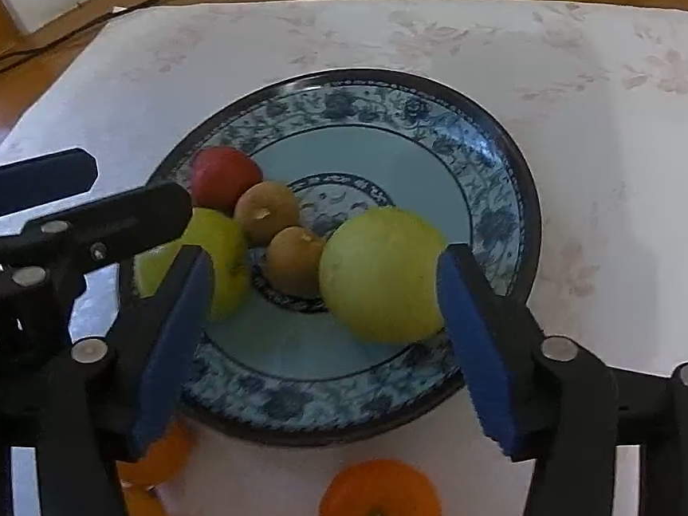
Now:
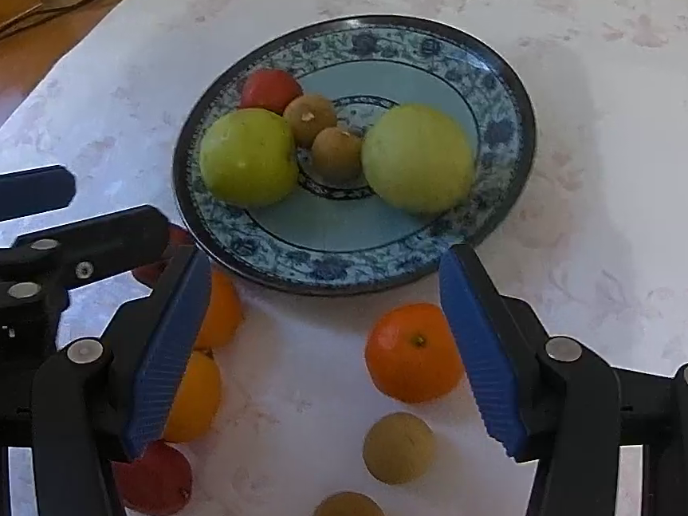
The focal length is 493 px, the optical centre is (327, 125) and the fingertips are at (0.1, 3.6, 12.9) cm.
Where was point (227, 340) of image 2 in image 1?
[174, 472]
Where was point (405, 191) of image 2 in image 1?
[370, 319]
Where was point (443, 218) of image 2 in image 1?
[422, 344]
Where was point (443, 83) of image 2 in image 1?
[431, 156]
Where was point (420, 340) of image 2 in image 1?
[377, 515]
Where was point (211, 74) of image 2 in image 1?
[170, 140]
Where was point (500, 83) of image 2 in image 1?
[498, 158]
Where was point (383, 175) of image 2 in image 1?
[343, 300]
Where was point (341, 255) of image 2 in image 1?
[300, 385]
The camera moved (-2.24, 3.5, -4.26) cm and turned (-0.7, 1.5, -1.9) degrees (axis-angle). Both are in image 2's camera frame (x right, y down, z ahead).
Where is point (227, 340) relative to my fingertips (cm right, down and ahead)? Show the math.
Match in image 1: (174, 472)
Lens distortion: too large to triangulate
Depth by eye ≈ 17.5 cm
Right of the camera ≈ -3.9 cm
Down from the camera ≈ 8.3 cm
Offset = (right, down, depth) − fingertips = (-3.9, 8.3, 17.5) − (0.1, 3.6, 12.9) = (-4.0, 4.7, 4.6) cm
Between the fingers? no
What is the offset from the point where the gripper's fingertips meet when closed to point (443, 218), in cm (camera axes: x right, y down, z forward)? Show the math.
Match in image 1: (422, 344)
Lens distortion: too large to triangulate
Depth by eye ≈ 20.0 cm
Right of the camera ≈ 4.9 cm
Down from the camera ≈ 3.9 cm
Offset = (right, down, depth) − fingertips = (4.9, 3.9, 20.0) − (0.1, 3.6, 12.9) = (4.8, 0.3, 7.1) cm
Between the fingers? no
